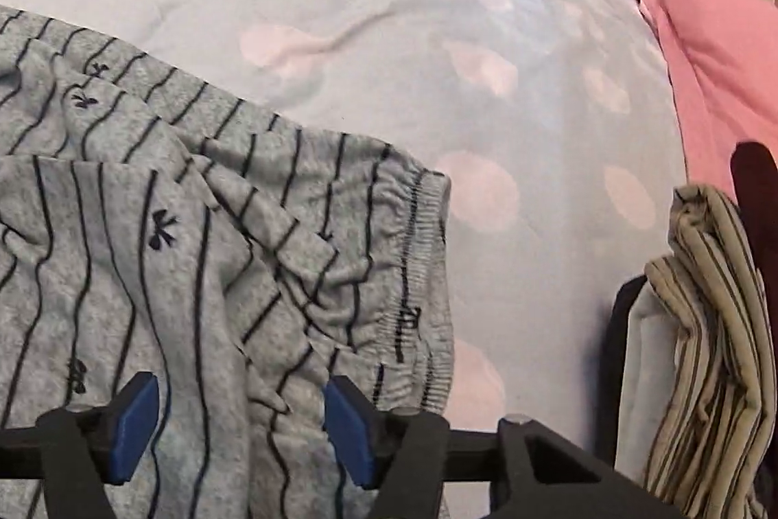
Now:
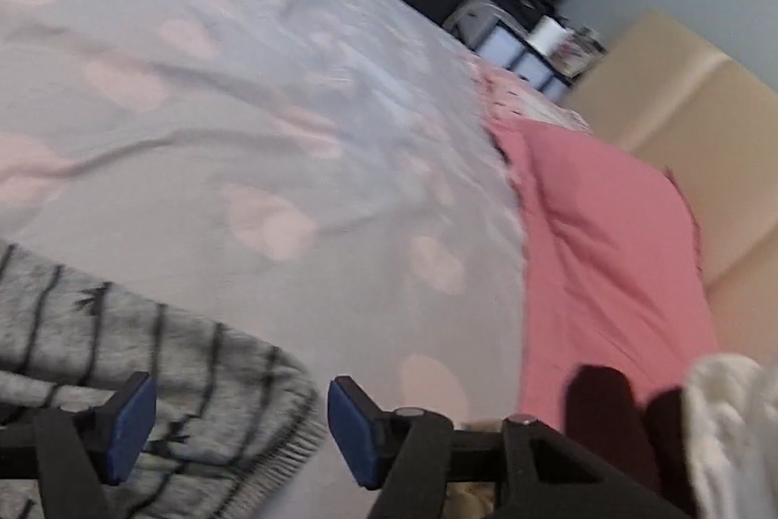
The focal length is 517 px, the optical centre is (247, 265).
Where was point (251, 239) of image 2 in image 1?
[477, 82]
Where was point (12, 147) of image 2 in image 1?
[276, 34]
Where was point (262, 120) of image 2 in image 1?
out of view
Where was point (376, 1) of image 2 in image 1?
out of view
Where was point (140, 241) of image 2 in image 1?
[404, 92]
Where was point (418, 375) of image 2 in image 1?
[615, 179]
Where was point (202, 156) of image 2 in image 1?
[417, 21]
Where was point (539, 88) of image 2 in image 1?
out of view
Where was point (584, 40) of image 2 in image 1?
out of view
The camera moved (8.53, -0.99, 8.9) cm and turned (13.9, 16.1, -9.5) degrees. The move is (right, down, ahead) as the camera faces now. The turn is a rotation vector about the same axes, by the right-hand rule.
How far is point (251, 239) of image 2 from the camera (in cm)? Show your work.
In image 1: (477, 82)
Lens distortion: too large to triangulate
Depth ≈ 34.9 cm
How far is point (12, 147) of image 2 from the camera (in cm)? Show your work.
In image 1: (276, 34)
Lens distortion: too large to triangulate
Depth ≈ 29.5 cm
